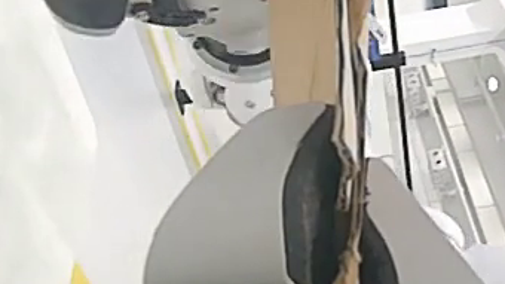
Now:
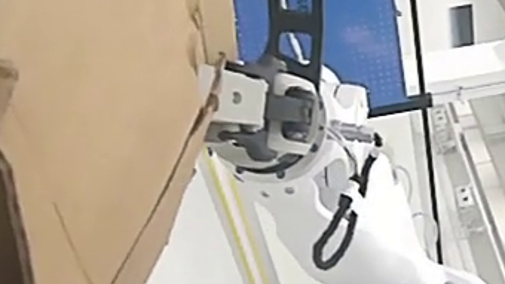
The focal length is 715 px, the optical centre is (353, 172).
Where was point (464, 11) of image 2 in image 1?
out of view
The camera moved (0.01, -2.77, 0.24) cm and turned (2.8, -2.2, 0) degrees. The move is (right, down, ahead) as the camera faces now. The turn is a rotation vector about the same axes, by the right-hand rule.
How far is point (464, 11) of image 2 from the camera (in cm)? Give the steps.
Same point in image 1: out of view, so can't triangulate
Depth: about 739.5 cm
